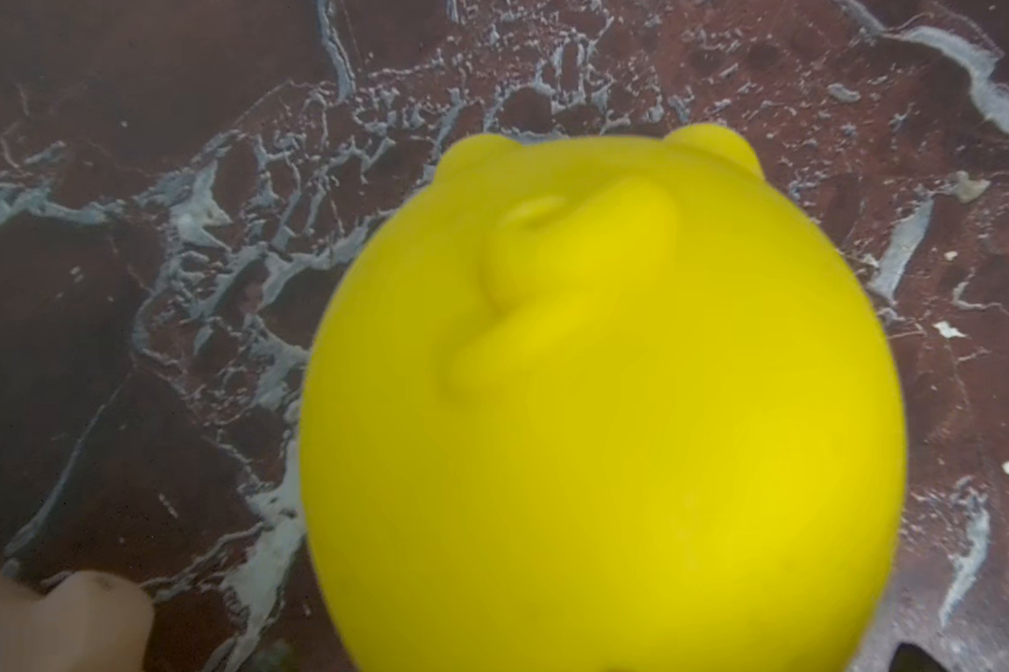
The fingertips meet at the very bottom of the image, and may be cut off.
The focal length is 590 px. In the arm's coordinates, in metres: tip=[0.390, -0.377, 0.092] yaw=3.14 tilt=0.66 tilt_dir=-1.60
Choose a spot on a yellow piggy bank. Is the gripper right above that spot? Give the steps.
Yellow piggy bank: at (598, 452)
Spot straight below the gripper: (586, 581)
Offset right in the image ≈ 0.001 m
Offset up in the image ≈ 0.032 m
Image right, in the arm's axes = (cos(yaw), sin(yaw)) = (cos(3.14), sin(3.14)) = (-1.000, 0.002)
Image up, in the arm's axes = (-sin(yaw), cos(yaw)) = (-0.002, -1.000)
Move = offset right * image right + offset up * image up = 0.001 * (-1.000, 0.002) + 0.032 * (-0.002, -1.000) = (-0.001, -0.032) m
Goal = tip + move = (0.390, -0.377) + (-0.001, -0.032) = (0.389, -0.409) m
Distance to move = sqrt((-0.001)^2 + (-0.032)^2) = 0.032 m
Lined up (within 0.02 m)? 0.032 >= 0.02, so no
